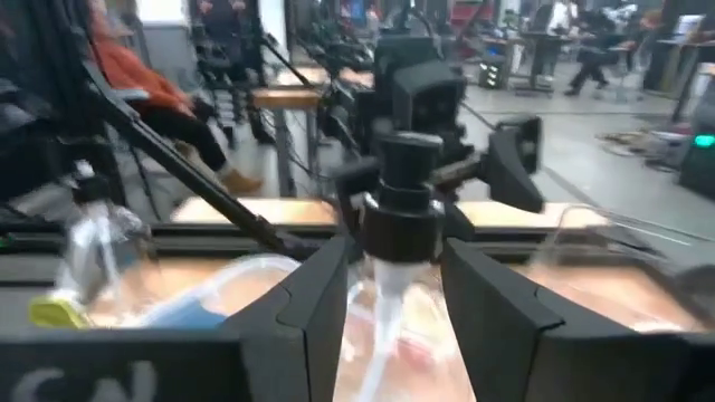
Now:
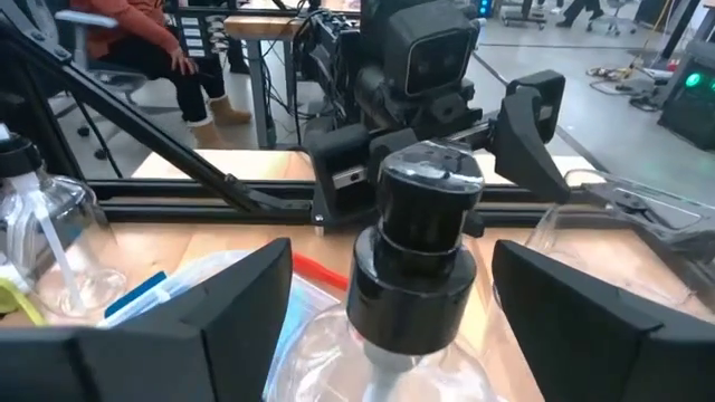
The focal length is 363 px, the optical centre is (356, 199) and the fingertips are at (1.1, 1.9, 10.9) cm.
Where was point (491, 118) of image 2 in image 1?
[482, 153]
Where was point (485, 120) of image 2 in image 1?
[477, 153]
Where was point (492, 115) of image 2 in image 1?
[483, 150]
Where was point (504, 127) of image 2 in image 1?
[492, 158]
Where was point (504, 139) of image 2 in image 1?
[492, 166]
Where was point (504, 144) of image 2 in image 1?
[493, 171]
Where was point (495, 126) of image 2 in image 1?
[486, 158]
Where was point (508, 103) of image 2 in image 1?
[494, 138]
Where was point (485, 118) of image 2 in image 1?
[477, 152]
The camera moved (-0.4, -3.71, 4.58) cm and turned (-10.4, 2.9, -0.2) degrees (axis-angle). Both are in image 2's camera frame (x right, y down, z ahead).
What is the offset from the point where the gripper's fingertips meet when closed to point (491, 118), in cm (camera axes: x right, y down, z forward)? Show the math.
In image 1: (482, 153)
Lens distortion: small
With the camera's turn undone = (482, 153) rotated by (10.4, -2.9, 0.2) degrees = (467, 85)
Parallax in y = 85 − 118 = -33 px
Pixels from centre = 85 − 199 = -114 px
Depth = (focal length × move down − pixels from centre × move ahead) / parallax = (363 × (-3.71) − (-114) × 4.58) / (-33) = (-1346.73 − (-522.12)) / (-33) = -824.61 / (-33) = 25.0 cm
Right of the camera = (x − centre x) × depth / focal length = (491 − 356) × 25.0 / 363 = 9.3 cm
Down from the camera = (y − centre y) × depth / focal length = (118 − 199) × 25.0 / 363 = -5.6 cm
Offset = (right, down, depth) − fingertips = (9.3, -5.6, 25.0) − (1.1, 1.9, 10.9) = (8.2, -7.5, 14.1) cm
If I closed now, would that point be between the fingertips? no
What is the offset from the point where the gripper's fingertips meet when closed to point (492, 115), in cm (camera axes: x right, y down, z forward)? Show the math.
In image 1: (483, 150)
Lens distortion: small
With the camera's turn undone = (483, 150) rotated by (10.4, -2.9, 0.2) degrees = (468, 82)
Parallax in y = 82 − 115 = -33 px
Pixels from centre = 82 − 199 = -117 px
Depth = (focal length × move down − pixels from centre × move ahead) / parallax = (363 × (-3.71) − (-117) × 4.58) / (-33) = (-1346.73 − (-535.86)) / (-33) = -810.87 / (-33) = 24.6 cm
Right of the camera = (x − centre x) × depth / focal length = (492 − 356) × 24.6 / 363 = 9.2 cm
Down from the camera = (y − centre y) × depth / focal length = (115 − 199) × 24.6 / 363 = -5.7 cm
Offset = (right, down, depth) − fingertips = (9.2, -5.7, 24.6) − (1.1, 1.9, 10.9) = (8.1, -7.6, 13.7) cm
If I closed now, would that point be between the fingertips? no
